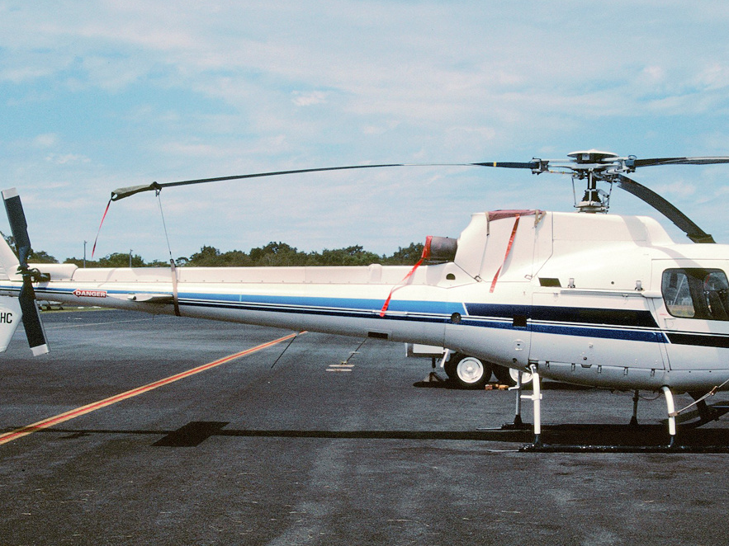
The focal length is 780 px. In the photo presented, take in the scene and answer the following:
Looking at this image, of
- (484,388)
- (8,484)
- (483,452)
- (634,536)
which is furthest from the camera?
(484,388)

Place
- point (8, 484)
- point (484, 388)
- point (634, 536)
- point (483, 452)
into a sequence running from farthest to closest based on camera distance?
point (484, 388) → point (483, 452) → point (8, 484) → point (634, 536)

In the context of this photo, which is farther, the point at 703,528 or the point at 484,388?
the point at 484,388

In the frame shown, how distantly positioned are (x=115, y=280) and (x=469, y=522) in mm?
8480

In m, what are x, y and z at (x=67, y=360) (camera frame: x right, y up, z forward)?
(-10.11, -3.01, 27.01)

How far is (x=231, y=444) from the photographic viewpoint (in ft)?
39.5

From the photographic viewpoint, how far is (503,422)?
14.0 m

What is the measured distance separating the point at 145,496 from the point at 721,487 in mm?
6856

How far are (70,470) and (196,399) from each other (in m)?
7.11

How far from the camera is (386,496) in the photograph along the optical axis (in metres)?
8.87

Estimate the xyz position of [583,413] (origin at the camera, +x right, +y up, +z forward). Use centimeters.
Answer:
(439, -282, 1536)

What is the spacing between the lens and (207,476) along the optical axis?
390 inches

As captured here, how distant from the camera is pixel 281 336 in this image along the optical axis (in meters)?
47.2

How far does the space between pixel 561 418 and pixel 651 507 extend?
638 centimetres

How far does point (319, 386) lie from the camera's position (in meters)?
20.2

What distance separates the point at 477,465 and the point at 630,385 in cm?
327

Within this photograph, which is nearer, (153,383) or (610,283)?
(610,283)

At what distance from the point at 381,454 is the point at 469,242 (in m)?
3.86

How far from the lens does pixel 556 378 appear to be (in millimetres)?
12466

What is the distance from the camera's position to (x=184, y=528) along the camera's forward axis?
25.1 ft

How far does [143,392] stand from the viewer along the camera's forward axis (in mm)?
18663

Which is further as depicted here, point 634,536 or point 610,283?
point 610,283

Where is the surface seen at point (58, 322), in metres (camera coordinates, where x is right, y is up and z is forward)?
(-22.95, -3.72, 59.63)
